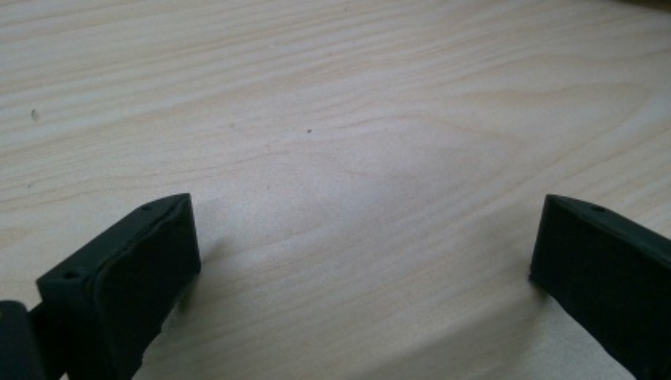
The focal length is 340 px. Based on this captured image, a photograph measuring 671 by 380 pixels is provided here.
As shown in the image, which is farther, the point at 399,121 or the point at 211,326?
the point at 399,121

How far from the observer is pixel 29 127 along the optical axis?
0.12m

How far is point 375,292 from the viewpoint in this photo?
0.306 ft

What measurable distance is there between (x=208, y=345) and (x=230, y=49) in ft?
0.35

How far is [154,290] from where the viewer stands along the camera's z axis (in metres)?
0.07

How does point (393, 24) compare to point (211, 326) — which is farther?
point (393, 24)

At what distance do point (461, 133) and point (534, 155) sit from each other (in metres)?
0.02

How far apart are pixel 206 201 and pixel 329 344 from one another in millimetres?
55

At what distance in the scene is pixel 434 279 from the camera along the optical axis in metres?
0.10

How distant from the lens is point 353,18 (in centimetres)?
14.2

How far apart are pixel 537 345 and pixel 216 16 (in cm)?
16.2

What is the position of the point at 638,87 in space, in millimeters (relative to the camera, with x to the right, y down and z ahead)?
(111, -37, 124)

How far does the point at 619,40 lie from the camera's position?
0.444 ft

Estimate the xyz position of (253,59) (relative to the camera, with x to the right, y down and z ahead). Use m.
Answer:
(-0.031, -0.050, 0.132)

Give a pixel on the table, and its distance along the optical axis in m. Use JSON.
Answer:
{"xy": [333, 102], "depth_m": 0.122}

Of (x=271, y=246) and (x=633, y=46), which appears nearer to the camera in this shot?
(x=271, y=246)

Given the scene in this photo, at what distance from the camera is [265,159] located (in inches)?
4.40

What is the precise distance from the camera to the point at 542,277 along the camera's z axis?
0.291ft
